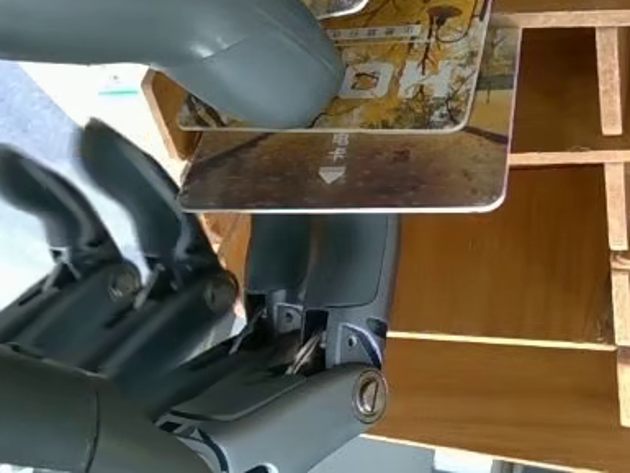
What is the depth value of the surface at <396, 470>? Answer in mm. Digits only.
1086
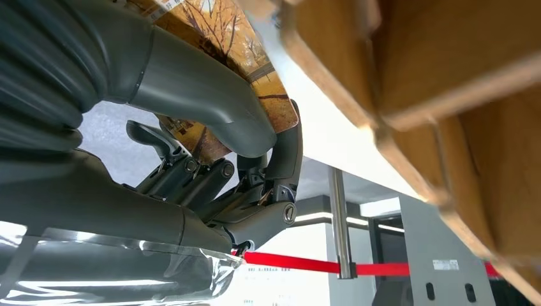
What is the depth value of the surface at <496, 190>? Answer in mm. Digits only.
69
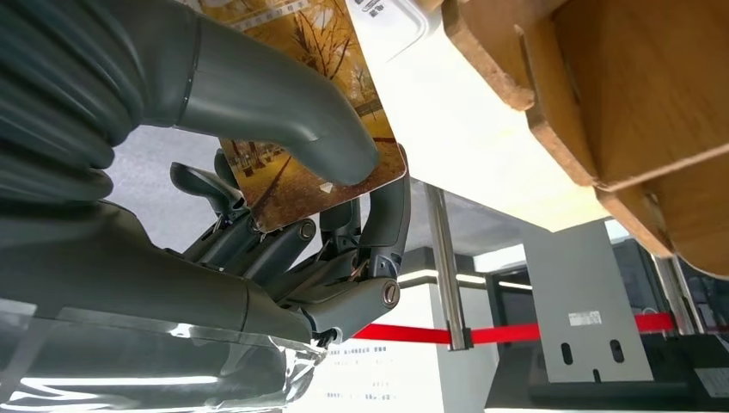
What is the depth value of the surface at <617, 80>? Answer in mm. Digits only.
81
